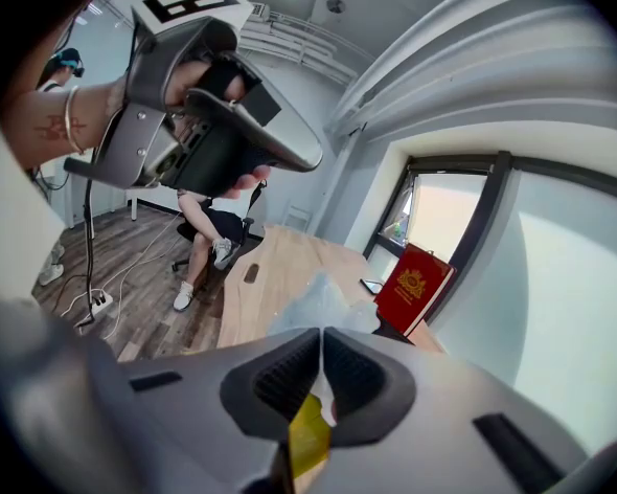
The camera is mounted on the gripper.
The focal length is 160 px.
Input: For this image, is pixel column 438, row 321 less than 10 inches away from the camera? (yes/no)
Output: no
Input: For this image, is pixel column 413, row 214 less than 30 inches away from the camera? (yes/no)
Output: no
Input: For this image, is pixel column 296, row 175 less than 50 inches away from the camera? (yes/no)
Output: no
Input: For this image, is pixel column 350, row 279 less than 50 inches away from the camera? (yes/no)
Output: yes
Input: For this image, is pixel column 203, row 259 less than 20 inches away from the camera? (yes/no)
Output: no
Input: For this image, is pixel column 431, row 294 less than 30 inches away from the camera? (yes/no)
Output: yes
